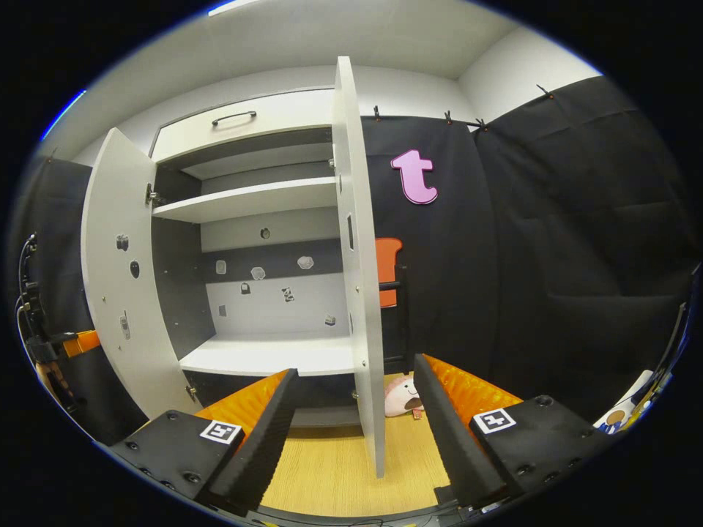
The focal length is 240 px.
Seen from the camera, the small plush toy at (401, 394) lies at a depth of 634 mm.
The distance between the lens and the spot at pixel (284, 289) is 740 mm.
The nearer to the camera, of the shoe cabinet at (259, 241) and the spot at pixel (225, 348), is the spot at pixel (225, 348).
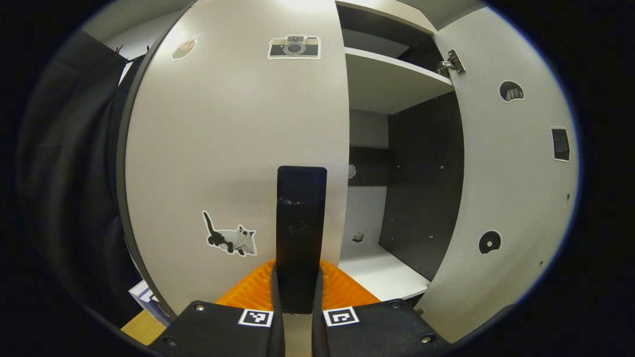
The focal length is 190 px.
Seen from the camera, the white shelf at (392, 79) lies at a depth of 106 mm.
The distance between the lens and the black vertical handle at (301, 221) is 102 mm.
The nearer to the camera, of the spot at pixel (187, 121) and the spot at pixel (407, 123), is the spot at pixel (187, 121).
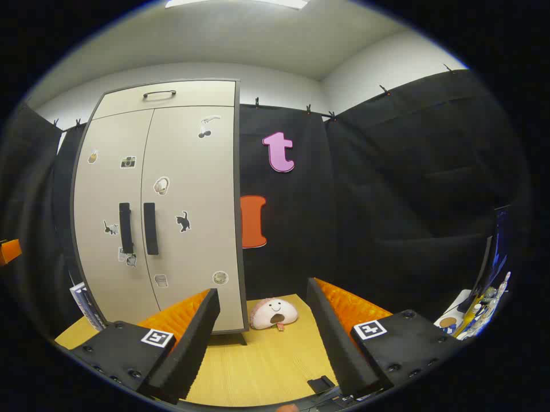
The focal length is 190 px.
Seen from the camera, the soft toy at (273, 314) lies at a depth of 684 mm.
The distance between the lens and the spot at pixel (289, 289) is 1187 mm.
The nearer to the camera, of the spot at pixel (365, 194) and the spot at pixel (188, 117), is the spot at pixel (188, 117).
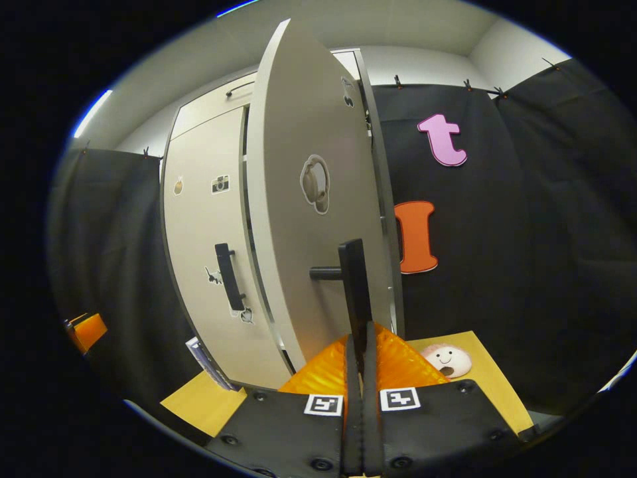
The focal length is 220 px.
Seen from the camera, the spot at pixel (508, 239) lies at a depth of 562 mm.
The distance between the lens and the spot at pixel (515, 313) is 558 mm.
